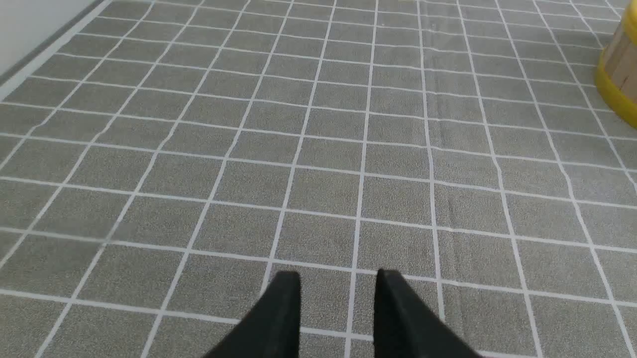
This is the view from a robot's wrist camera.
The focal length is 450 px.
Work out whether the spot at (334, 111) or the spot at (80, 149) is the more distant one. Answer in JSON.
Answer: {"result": "spot at (334, 111)"}
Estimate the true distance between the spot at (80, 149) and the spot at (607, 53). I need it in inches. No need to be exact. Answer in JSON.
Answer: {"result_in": 18}
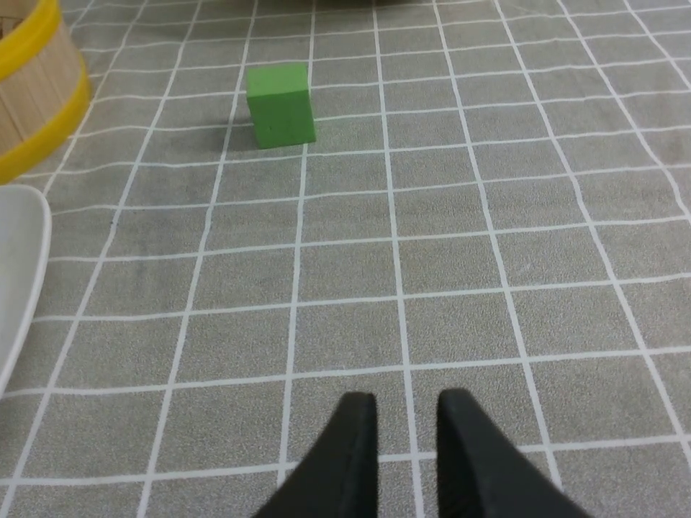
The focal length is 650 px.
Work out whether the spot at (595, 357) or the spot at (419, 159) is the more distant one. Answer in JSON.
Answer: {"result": "spot at (419, 159)"}
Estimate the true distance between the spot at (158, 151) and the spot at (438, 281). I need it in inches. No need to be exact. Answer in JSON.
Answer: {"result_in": 8}
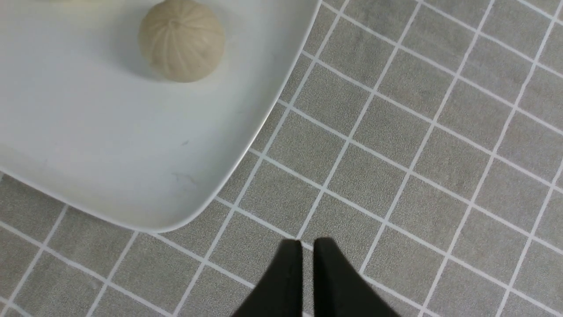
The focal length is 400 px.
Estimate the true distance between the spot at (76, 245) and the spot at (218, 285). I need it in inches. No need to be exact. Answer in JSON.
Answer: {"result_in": 4}
